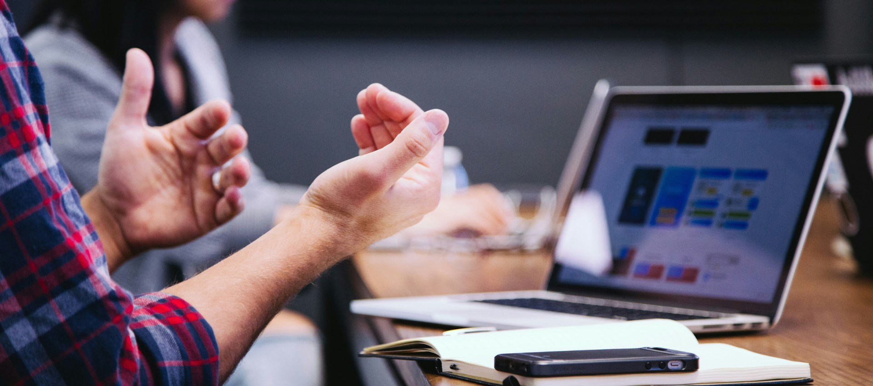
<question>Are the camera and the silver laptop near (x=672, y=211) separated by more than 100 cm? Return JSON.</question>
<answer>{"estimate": false}</answer>
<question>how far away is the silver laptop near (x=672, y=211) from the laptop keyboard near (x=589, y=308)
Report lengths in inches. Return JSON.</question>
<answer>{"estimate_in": 4.6}</answer>
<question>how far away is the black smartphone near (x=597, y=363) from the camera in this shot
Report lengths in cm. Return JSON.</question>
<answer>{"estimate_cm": 50.6}</answer>
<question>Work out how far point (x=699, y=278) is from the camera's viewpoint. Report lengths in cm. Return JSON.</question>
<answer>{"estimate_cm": 73.1}</answer>
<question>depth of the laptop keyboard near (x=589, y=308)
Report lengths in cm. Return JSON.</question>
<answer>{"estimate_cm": 72.1}</answer>
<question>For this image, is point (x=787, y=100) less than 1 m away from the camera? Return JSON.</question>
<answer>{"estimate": true}</answer>
